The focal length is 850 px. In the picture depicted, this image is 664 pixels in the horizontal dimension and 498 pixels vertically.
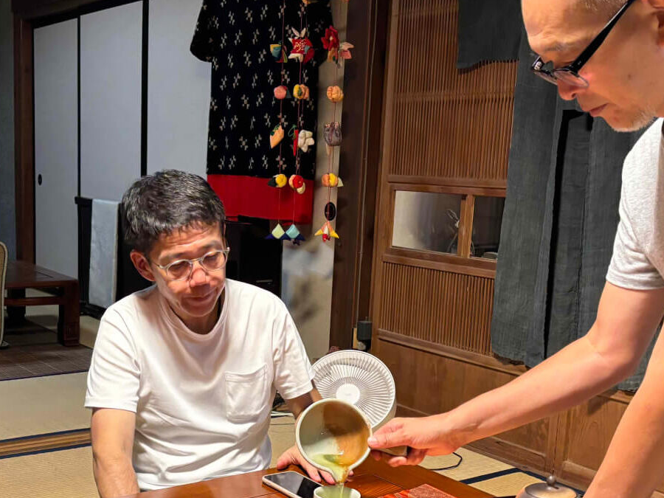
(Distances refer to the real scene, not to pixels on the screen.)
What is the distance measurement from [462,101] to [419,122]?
10.7 inches

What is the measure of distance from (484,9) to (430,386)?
66.1 inches

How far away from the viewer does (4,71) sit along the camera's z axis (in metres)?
7.84

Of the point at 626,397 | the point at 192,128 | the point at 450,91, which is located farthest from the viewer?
the point at 192,128

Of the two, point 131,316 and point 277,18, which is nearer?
point 131,316

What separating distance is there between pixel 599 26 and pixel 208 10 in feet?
13.6

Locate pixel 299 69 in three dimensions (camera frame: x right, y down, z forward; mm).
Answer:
(-167, -923, 4401)

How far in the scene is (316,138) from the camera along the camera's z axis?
4.51 m

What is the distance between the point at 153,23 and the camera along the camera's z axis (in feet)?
18.8

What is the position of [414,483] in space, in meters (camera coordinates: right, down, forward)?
(0.15, 0.44, 1.59)

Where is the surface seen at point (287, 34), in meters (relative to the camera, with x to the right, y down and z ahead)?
(-0.23, -1.11, 4.42)

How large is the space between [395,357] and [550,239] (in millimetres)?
1090

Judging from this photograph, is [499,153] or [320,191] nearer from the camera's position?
[499,153]

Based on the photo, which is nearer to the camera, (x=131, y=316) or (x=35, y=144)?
(x=131, y=316)

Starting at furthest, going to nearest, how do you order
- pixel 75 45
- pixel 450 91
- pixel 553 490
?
pixel 75 45
pixel 450 91
pixel 553 490

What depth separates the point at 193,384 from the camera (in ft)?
5.95

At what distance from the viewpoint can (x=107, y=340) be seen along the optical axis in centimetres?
177

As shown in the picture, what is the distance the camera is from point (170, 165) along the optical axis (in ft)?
18.7

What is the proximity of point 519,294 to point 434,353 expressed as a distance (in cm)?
59

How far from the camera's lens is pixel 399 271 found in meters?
4.07

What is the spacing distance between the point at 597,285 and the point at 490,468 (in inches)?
34.4

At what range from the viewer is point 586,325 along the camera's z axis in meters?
3.25

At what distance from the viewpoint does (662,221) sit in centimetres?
121
